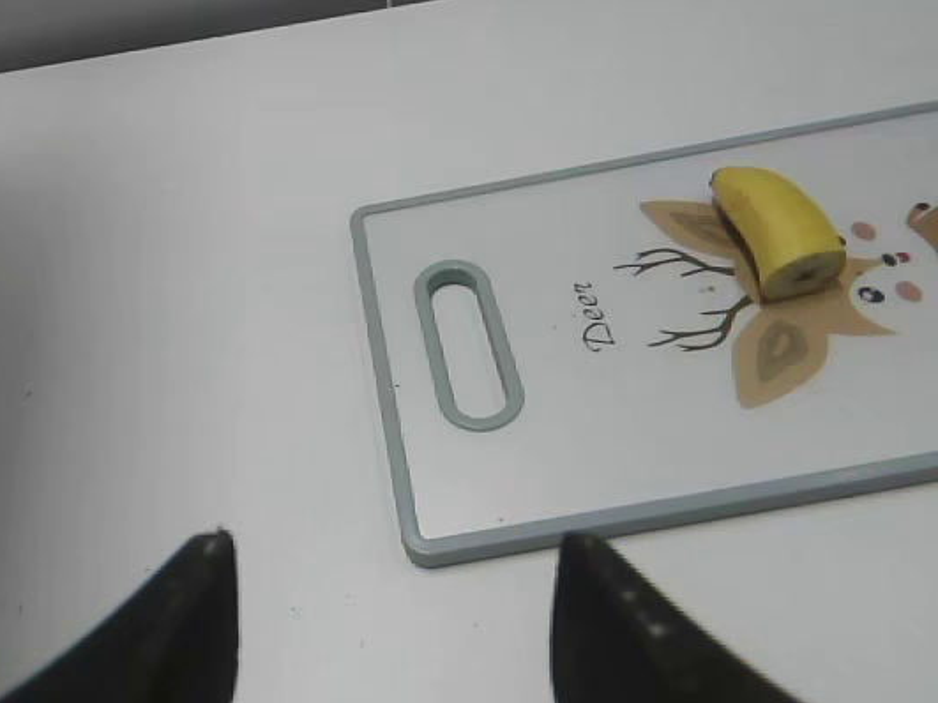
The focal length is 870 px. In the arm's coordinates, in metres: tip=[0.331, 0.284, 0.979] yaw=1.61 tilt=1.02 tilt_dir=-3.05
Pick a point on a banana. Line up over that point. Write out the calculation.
Banana: pixel (779, 228)
Going straight down, the gripper lands: below the image
Error right in the image ≈ 0.167 m
Error up in the image ≈ 0.247 m
Image right, in the arm's axes = (cos(yaw), sin(yaw)) = (cos(1.61), sin(1.61)) = (-0.039, 0.999)
Image up, in the arm's axes = (-sin(yaw), cos(yaw)) = (-0.999, -0.039)
Move = error right × image right + error up × image up = 0.167 × (-0.039, 0.999) + 0.247 × (-0.999, -0.039) = (-0.253, 0.157) m
Target = tip + move = (0.331, 0.284) + (-0.253, 0.157) = (0.078, 0.441) m
Length of the move = √((-0.253)² + 0.157²) = 0.298 m
Lined up before the move (within 0.02 m)? 0.298 ≥ 0.02, so no
